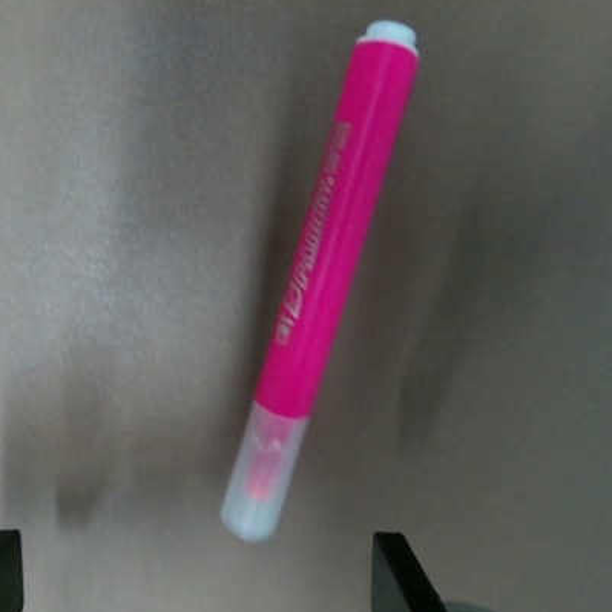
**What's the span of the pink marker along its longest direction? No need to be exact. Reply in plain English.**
Approximately 12 centimetres.

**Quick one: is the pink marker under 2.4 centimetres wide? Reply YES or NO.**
YES

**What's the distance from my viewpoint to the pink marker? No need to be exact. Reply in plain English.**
The camera is 12 centimetres from the pink marker.

